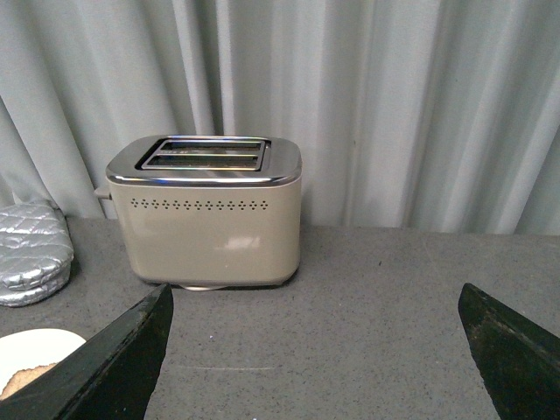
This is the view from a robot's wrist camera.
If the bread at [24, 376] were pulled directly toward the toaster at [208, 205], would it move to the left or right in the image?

right

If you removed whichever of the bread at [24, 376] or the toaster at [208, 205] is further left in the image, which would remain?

the toaster

